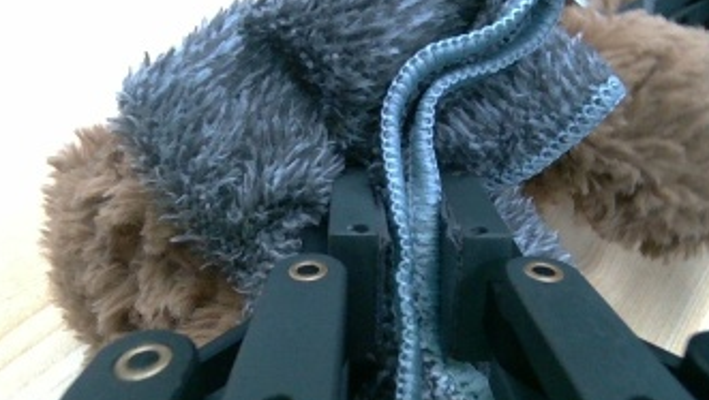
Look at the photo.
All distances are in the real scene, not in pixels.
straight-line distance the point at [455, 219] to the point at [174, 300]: 7cm
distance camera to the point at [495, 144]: 11cm
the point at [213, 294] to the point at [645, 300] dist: 21cm
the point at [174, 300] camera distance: 11cm
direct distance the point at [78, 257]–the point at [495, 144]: 11cm
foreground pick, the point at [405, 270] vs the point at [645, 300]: the point at [405, 270]
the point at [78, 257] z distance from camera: 12cm
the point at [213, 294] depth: 11cm
